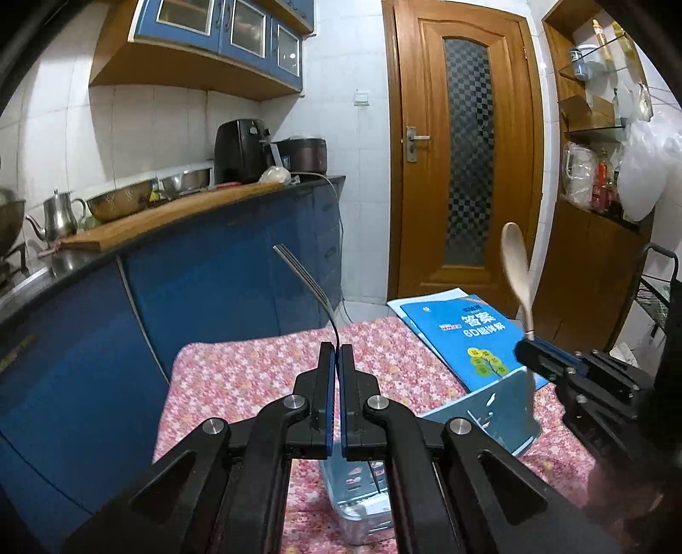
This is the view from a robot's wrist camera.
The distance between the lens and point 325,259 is 51.8 in.
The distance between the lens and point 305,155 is 45.3 in.
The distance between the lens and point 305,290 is 44.4 in.
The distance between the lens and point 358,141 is 50.4 in.
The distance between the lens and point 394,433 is 2.5 in.
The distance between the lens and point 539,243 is 45.8 in.
